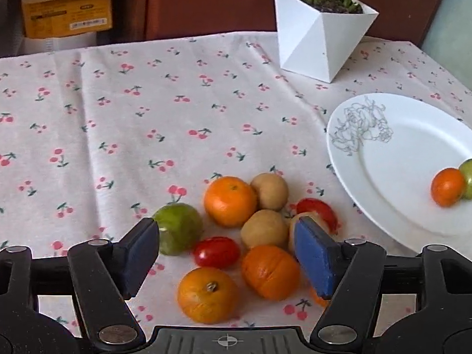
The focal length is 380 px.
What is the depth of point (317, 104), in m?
0.352
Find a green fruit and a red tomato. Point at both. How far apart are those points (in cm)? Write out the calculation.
Green fruit: at (178, 228), depth ~ 19.6 cm
Red tomato: at (216, 251), depth ~ 20.1 cm
Difference in the image plane ~ 2.5 cm
Depth difference = 20.1 - 19.6 = 0.5 cm
Distance = sqrt(difference in the image plane**2 + depth difference**2) = sqrt(2.5**2 + 0.5**2) = 2.5 cm
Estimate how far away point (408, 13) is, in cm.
49.0
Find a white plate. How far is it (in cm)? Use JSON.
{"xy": [394, 170], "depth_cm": 29.3}
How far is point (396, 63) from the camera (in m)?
0.455
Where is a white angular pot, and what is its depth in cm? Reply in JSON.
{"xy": [321, 35], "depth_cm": 34.4}
